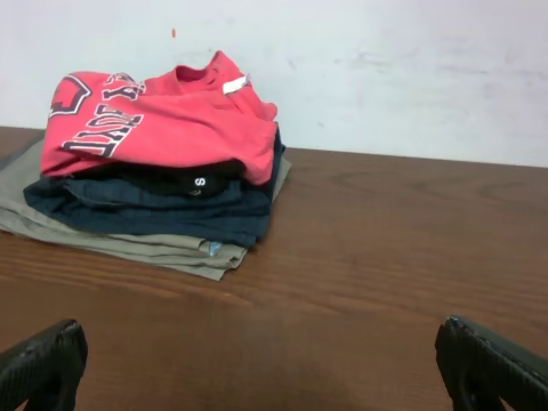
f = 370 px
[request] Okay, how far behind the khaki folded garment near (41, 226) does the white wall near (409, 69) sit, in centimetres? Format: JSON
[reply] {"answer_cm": 17.7}
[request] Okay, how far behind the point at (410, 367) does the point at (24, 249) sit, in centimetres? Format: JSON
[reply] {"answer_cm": 8.3}
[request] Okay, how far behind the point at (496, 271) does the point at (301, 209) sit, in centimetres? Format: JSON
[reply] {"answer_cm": 7.7}
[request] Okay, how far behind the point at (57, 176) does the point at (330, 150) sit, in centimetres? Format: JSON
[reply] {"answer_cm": 27.8}
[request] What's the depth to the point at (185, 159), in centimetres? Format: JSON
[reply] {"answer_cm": 33.4}
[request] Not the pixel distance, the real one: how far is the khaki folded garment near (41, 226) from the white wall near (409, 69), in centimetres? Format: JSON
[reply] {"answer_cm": 51.1}
